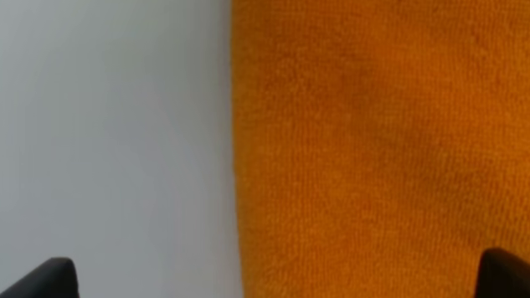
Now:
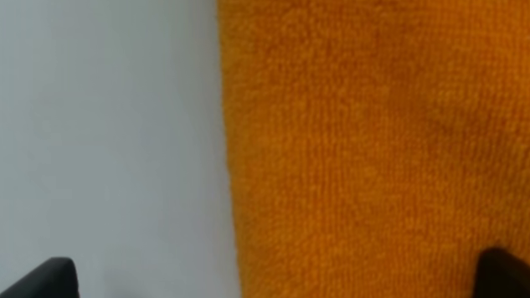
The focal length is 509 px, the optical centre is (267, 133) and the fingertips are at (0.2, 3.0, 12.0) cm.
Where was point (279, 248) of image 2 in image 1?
[270, 228]
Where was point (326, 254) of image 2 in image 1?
[304, 233]
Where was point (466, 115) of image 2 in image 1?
[405, 133]
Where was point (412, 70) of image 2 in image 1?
[366, 102]
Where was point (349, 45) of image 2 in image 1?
[323, 83]
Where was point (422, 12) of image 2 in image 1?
[372, 62]
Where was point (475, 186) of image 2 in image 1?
[413, 187]
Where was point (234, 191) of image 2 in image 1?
[238, 187]
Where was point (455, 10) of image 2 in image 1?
[395, 60]
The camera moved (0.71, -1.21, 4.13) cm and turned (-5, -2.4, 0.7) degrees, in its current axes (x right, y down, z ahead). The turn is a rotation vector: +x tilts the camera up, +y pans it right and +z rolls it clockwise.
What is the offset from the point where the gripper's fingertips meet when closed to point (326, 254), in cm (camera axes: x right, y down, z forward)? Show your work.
In image 1: (304, 233)
Lens distortion: small
Without the rotation = (304, 233) rotated by (5, 2.4, -0.7) degrees = (326, 187)
Shift in y = 187 - 254 = -67 px
Pixels from centre = 187 - 133 = 54 px
Depth = (focal length · move down - pixels from centre · move ahead) / shift = (509 · (-1.21) - 54 · 4.13) / (-67) = (-615.89 - 223.02) / (-67) = -838.91 / (-67) = 12.5 cm
Right of the camera = (x - centre x) · depth / focal length = (326 - 267) · 12.5 / 509 = 1.4 cm
Down from the camera = (y - centre y) · depth / focal length = (254 - 133) · 12.5 / 509 = 3.0 cm
Offset = (right, down, depth) - fingertips = (1.4, 3.0, 12.5) - (0.2, 3.0, 12.0) = (1.2, 0.0, 0.5) cm
Between the fingers? yes
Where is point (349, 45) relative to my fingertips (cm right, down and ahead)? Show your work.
In image 1: (323, 83)
Lens distortion: small
Without the rotation = (323, 83) rotated by (5, 2.4, -0.7) degrees = (345, 36)
Shift in y = 36 - 45 = -9 px, too small to triangulate
Depth ≈ 10.8 cm
Right of the camera = (x - centre x) · depth / focal length = (349 - 267) · 10.8 / 509 = 1.7 cm
Down from the camera = (y - centre y) · depth / focal length = (45 - 133) · 10.8 / 509 = -1.9 cm
Offset = (right, down, depth) - fingertips = (1.7, -1.9, 10.8) - (0.2, 3.0, 12.0) = (1.5, -4.9, -1.2) cm
Between the fingers? no
